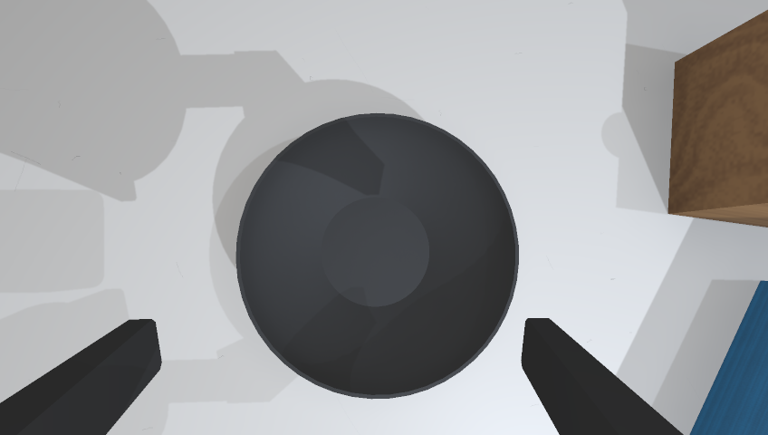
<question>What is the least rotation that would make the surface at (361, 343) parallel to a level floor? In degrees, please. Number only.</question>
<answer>42</answer>
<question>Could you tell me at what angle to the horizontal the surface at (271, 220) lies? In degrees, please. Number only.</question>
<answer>51</answer>
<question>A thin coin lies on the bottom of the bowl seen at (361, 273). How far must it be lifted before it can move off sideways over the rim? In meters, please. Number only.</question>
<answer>0.035</answer>
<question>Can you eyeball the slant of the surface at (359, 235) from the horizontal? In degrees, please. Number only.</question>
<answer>0</answer>
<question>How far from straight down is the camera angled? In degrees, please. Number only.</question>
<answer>8</answer>
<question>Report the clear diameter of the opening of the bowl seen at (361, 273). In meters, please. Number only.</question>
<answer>0.117</answer>
